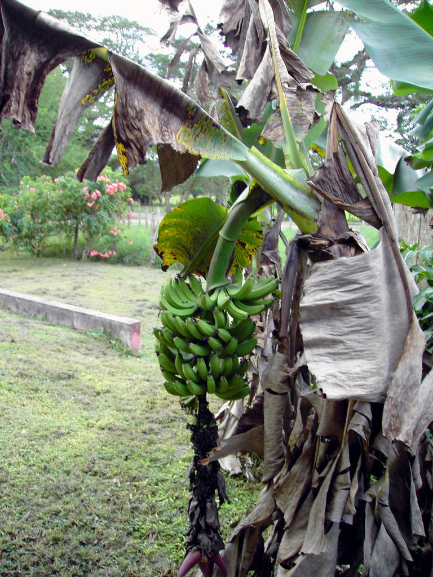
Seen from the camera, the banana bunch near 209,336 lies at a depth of 2388 millimetres.
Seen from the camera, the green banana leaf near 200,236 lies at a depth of 2642 millimetres.
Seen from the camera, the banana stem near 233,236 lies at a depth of 2394 millimetres.
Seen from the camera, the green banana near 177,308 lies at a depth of 2511 millimetres.
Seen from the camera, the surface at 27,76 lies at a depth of 2389 millimetres.
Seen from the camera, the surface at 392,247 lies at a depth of 2097 millimetres.
